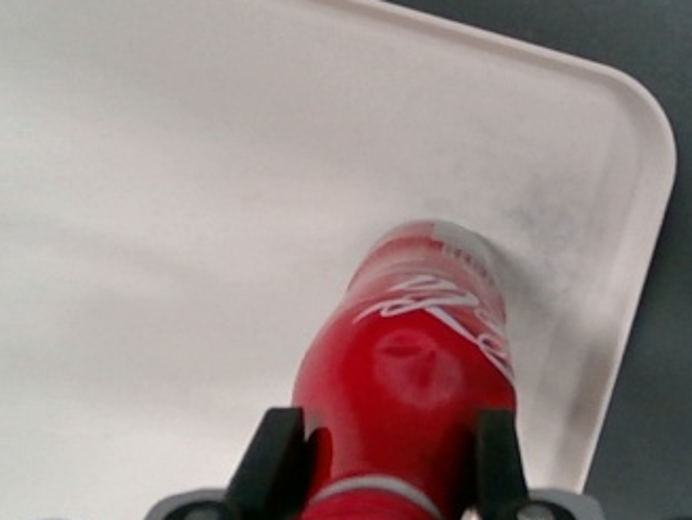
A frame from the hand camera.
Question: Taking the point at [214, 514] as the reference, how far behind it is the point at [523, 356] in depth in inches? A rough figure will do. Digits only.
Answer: 7

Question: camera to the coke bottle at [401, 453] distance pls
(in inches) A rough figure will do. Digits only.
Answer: 5

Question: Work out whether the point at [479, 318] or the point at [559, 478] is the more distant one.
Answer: point at [559, 478]

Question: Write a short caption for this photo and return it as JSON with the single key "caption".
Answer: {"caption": "A red bottle between black gripper fingers above a pale tray"}

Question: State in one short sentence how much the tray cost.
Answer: I can't tell the tray's price from this photo.

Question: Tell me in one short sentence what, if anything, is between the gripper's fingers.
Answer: A red bottle with white script lettering is between the gripper's fingers.

